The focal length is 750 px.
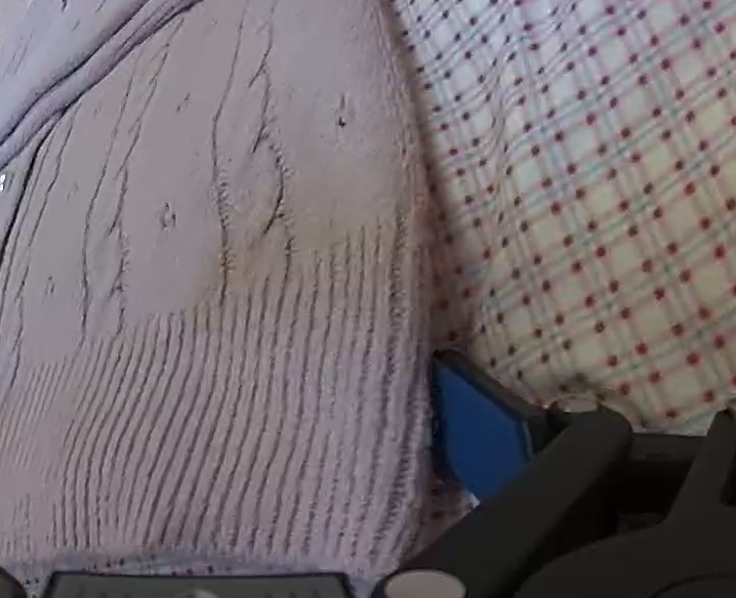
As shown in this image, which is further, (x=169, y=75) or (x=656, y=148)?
(x=169, y=75)

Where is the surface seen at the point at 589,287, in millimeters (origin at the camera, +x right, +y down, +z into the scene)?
(43, -1, 143)

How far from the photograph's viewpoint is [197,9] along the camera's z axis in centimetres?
32.6

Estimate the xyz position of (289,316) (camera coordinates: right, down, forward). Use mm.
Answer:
(-18, 4, 176)

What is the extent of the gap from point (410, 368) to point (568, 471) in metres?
0.068

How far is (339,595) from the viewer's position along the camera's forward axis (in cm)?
6.5

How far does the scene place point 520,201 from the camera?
0.158 metres

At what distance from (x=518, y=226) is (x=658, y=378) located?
0.045 m

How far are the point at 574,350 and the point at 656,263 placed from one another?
2.3 centimetres

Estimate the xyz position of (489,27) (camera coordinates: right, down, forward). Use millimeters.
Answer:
(31, -65, 178)

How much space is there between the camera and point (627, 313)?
0.450ft

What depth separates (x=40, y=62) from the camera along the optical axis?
44.1cm

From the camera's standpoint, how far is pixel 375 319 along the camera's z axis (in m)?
0.160

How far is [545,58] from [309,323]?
0.079 m

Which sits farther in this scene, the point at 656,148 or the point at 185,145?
the point at 185,145

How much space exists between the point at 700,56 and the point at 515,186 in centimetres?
4.8

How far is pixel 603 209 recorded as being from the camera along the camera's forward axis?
14.3 centimetres

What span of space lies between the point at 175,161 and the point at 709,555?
219mm

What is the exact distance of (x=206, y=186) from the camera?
22.8 cm

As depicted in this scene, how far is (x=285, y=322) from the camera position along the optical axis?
0.176 metres
